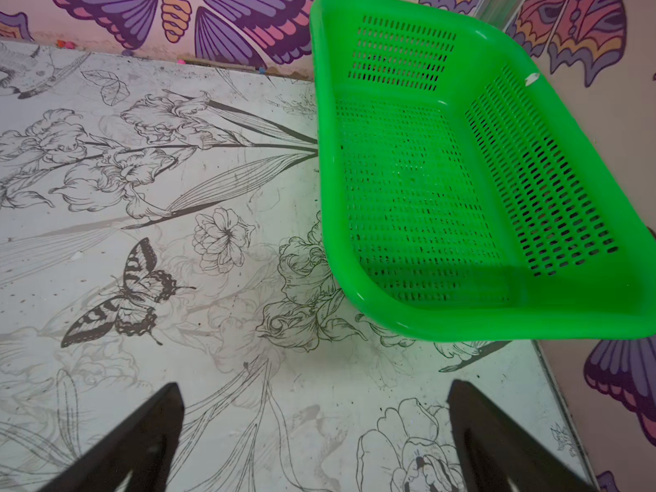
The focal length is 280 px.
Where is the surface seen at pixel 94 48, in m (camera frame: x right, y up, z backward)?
(-0.316, 0.249, -0.360)

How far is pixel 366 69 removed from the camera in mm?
365

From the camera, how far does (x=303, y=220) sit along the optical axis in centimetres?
28.4

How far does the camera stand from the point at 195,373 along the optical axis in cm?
20.4

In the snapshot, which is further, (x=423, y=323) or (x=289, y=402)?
(x=289, y=402)

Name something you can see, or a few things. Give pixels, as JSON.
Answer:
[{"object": "green plastic mesh basket", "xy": [498, 324]}]

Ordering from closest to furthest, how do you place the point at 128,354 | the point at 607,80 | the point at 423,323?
1. the point at 423,323
2. the point at 128,354
3. the point at 607,80

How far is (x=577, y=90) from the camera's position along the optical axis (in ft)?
0.95

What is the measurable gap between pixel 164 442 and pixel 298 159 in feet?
0.92

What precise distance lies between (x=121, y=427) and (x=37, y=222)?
25.4 centimetres

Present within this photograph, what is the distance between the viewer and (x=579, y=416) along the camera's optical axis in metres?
0.28

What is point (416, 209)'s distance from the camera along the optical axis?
31.6cm

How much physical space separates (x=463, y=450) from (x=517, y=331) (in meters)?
0.10

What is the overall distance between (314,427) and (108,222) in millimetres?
237

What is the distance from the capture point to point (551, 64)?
314 mm

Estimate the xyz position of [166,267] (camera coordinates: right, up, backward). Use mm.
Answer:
(-139, -17, -234)

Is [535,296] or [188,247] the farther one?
[535,296]

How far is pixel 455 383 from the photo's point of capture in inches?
3.76
